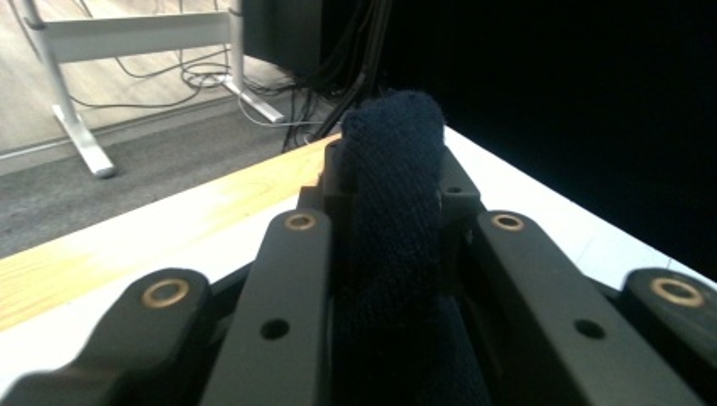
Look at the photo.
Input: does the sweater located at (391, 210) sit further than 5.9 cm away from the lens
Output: Yes
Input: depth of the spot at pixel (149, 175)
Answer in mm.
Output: 1354
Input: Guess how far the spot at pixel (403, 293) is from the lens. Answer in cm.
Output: 8.2
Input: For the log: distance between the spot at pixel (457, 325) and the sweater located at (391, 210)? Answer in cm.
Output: 3.3
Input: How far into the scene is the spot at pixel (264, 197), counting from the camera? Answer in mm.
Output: 481
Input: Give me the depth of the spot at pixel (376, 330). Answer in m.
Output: 0.083
